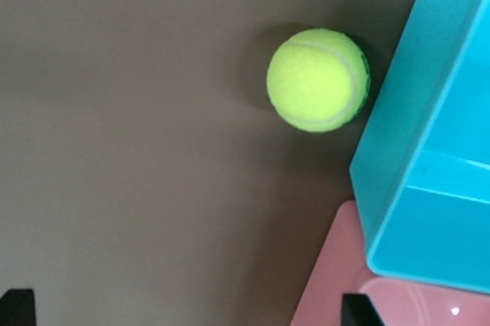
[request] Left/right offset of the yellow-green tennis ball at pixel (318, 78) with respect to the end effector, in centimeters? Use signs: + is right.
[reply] 6.8
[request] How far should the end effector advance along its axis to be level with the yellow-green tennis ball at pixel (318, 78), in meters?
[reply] 0.164
